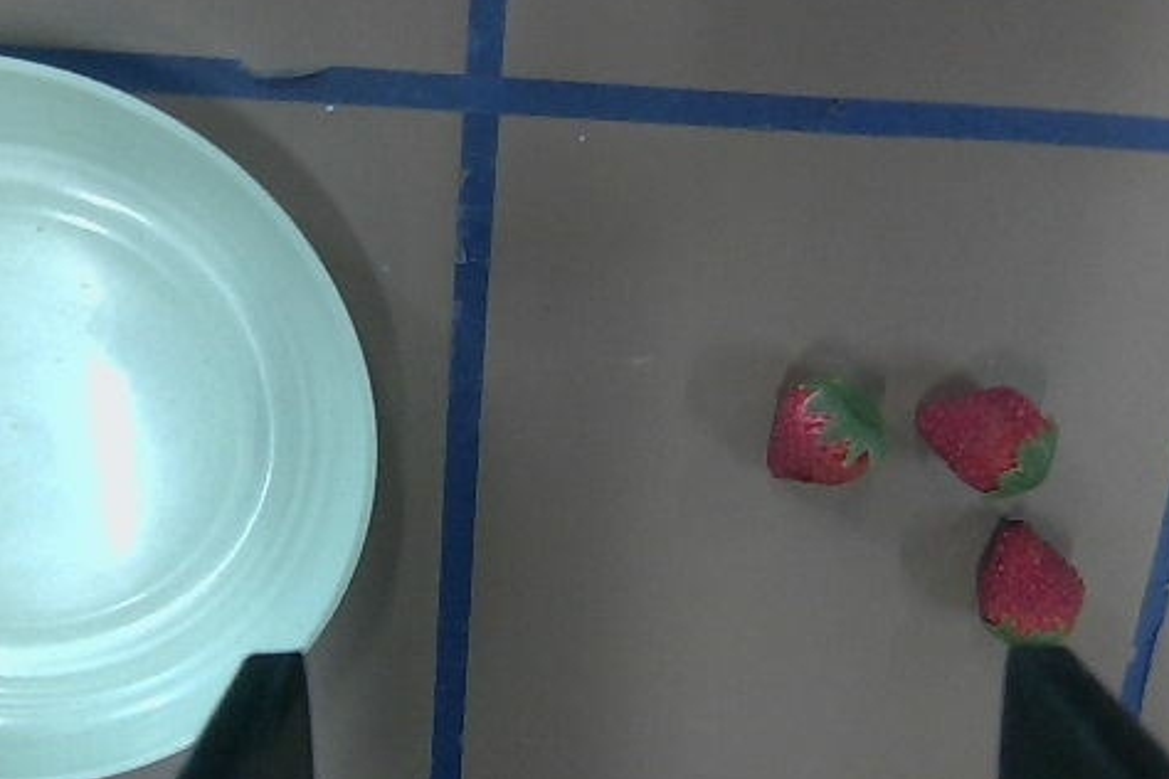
Looking at the picture, what's the actual width of the strawberry @ x=990, y=435, in meters? No need to be exact. Tell me briefly. -> Probably around 0.03 meters.
Measure how far the pale mint plate @ x=70, y=412 and the strawberry @ x=990, y=435 are from each other. (Unit: meters) No need to be exact. Tell me briefly. -> Estimated: 0.26 meters.
Work out how far the pale mint plate is from the camera's viewpoint. (Unit: meters) No need to be exact. Answer in a sentence. -> It's 0.31 meters away.
I'd like the distance from the camera to the strawberry @ x=990, y=435. (Unit: meters) No need to be exact. Answer in a sentence. -> It's about 0.33 meters away.
